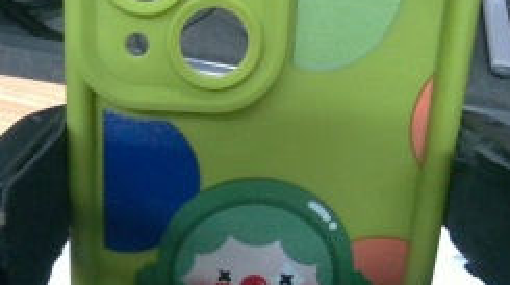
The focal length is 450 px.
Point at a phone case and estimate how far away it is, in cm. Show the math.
Position in the image: (261, 161)
Edge pixels: (69, 118), (459, 118)
Span in the image = 459 - 69 = 390 px
True span ≈ 6.9 cm
Distance from the camera = focal length * true span / span in the image = 450 * 6.9 / 390 = 8.0 cm
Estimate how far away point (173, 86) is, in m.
0.080
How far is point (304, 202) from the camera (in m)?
0.082
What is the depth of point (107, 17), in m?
0.079
